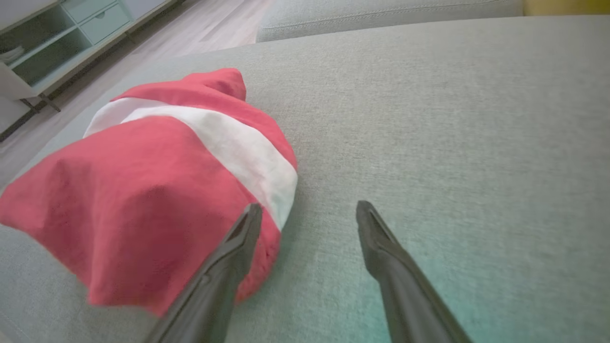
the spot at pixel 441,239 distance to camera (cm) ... 13.1
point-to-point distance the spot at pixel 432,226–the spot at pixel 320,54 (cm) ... 24.9
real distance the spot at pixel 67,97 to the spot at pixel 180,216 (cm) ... 241.6
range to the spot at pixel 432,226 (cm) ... 13.6
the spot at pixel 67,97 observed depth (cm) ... 166.1
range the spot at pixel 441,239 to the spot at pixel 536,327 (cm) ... 5.5
